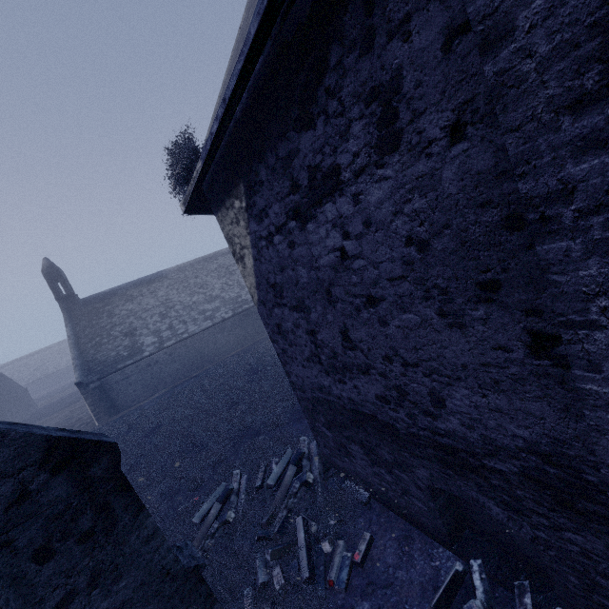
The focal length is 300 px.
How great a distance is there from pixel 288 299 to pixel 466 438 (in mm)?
3340

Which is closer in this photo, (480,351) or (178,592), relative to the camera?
(480,351)

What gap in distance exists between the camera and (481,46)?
51.9 inches

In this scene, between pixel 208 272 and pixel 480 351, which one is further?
pixel 208 272

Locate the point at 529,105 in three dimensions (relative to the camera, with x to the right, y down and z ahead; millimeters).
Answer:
(941, -834, 1273)

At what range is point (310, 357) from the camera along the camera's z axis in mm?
5746

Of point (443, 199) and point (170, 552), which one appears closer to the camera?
point (443, 199)

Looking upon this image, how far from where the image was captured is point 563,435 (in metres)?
2.52

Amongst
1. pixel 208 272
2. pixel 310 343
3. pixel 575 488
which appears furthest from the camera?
pixel 208 272

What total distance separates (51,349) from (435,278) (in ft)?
310

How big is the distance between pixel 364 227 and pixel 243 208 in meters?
2.95

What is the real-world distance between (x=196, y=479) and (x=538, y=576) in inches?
327

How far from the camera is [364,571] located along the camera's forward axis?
16.5 ft

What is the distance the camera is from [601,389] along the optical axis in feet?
4.90

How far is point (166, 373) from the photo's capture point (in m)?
23.4

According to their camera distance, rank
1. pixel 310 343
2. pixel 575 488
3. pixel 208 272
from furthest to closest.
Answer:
pixel 208 272, pixel 310 343, pixel 575 488

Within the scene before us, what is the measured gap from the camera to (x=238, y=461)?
915 centimetres

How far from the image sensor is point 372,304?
144 inches

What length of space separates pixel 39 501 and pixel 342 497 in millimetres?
5076

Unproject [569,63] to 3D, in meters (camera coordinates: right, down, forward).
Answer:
(0.99, -0.90, 1.13)

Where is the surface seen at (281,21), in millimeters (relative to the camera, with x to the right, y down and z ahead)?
(-228, -2775, 2984)

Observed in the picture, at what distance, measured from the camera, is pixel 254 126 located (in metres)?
4.09

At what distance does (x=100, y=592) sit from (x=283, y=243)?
14.8 ft
